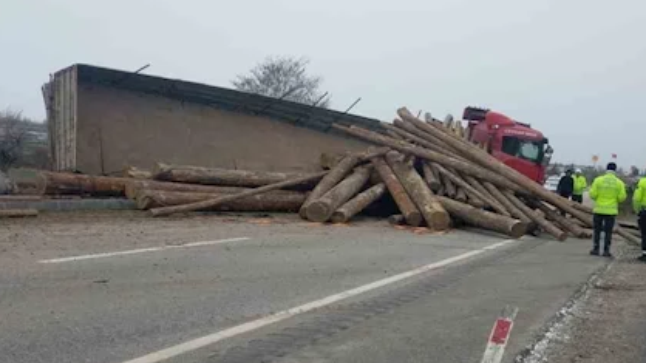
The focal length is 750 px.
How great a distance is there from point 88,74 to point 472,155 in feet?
31.3

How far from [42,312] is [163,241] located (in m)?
5.34

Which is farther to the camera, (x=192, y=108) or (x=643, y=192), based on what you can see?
(x=192, y=108)

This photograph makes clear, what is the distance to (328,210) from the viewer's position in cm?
1680

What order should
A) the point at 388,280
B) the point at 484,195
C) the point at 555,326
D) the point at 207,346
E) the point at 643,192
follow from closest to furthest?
the point at 207,346 → the point at 555,326 → the point at 388,280 → the point at 643,192 → the point at 484,195

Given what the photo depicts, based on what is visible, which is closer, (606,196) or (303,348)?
(303,348)

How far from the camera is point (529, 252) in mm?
13774

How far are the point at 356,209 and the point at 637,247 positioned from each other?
21.0 feet

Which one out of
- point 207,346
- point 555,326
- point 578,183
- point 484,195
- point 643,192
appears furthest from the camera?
point 578,183

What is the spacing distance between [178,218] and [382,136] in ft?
23.8

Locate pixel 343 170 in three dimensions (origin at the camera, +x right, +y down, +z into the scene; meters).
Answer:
(0.55, -0.26, 18.81)

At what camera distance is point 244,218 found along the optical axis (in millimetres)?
16679

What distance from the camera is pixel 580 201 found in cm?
2255

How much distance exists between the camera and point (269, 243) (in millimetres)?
12439

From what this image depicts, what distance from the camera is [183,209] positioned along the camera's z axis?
1631 cm

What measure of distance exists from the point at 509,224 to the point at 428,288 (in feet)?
26.5

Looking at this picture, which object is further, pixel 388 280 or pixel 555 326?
pixel 388 280

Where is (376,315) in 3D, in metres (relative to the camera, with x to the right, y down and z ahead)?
(0.51, 1.28, 7.06)

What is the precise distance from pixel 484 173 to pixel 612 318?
11.4 meters

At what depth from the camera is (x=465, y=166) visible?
1882cm

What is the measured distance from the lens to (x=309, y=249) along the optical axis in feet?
39.3

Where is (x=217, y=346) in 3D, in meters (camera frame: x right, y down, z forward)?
(-0.78, 1.24, 5.67)

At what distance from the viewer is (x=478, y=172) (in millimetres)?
18822
